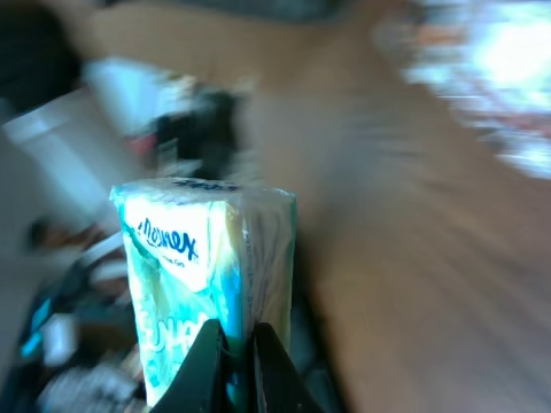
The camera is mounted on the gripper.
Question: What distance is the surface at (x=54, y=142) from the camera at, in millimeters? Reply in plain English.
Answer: Approximately 268 millimeters.

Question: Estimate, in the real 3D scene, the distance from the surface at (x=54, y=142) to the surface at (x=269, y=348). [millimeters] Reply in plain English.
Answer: I get 264 millimeters.

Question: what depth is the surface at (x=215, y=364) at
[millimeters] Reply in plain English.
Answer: Depth: 70 millimeters.

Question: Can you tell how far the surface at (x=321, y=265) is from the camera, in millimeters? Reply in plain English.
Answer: Estimated at 412 millimeters.

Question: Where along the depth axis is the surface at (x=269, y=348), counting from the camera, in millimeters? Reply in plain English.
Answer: 77 millimeters or so.

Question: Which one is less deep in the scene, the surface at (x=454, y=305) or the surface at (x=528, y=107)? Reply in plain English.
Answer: Going with the surface at (x=528, y=107).

